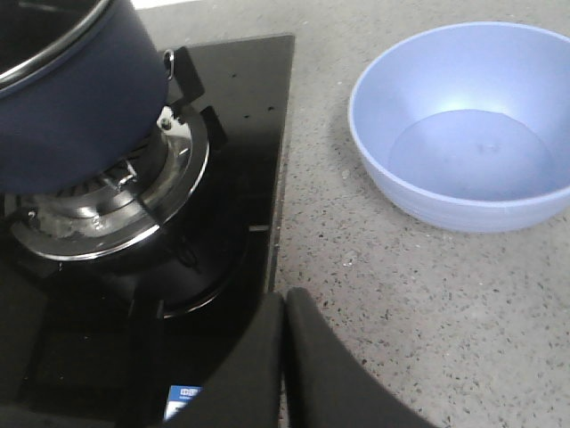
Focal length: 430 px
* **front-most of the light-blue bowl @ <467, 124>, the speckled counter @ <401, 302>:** the speckled counter
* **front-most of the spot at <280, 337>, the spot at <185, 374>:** the spot at <280, 337>
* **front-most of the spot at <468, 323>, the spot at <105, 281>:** the spot at <468, 323>
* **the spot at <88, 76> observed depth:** 25.0 cm
